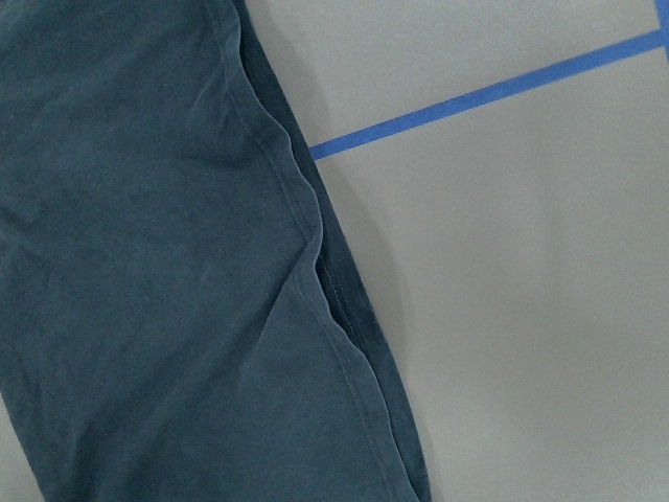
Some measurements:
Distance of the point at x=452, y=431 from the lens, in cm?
33.6
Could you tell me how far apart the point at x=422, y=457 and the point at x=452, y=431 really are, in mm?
30
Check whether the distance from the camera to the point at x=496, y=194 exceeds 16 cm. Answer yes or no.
Yes.
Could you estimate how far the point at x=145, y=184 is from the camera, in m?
0.374
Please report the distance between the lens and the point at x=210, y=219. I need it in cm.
36.1
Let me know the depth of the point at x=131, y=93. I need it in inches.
14.7
